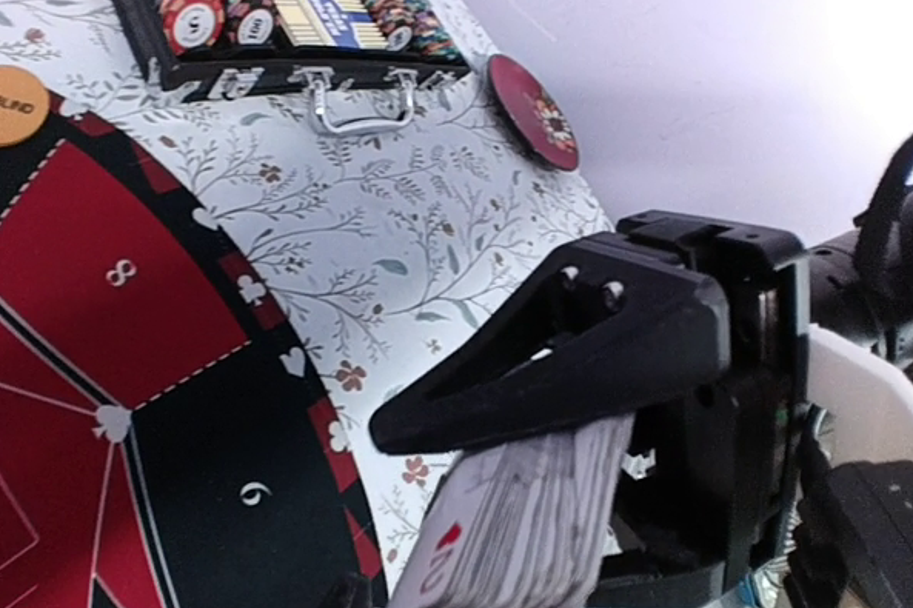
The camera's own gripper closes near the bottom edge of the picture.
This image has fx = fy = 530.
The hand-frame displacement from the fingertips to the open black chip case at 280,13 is 9.9 cm to the left, 14.9 cm up and 29.0 cm forward.
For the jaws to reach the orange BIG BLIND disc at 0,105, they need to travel 19.6 cm to the left, 10.7 cm up and 13.2 cm forward.
